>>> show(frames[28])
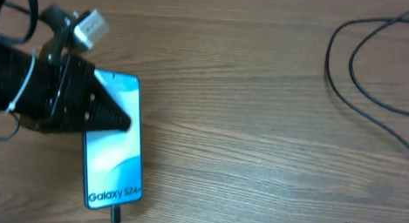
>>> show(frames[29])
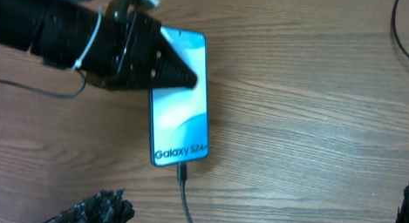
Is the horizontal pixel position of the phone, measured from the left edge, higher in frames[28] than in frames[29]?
no
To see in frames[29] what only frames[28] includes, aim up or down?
up
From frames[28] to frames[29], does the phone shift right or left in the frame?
right
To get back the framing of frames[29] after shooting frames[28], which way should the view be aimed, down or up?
down
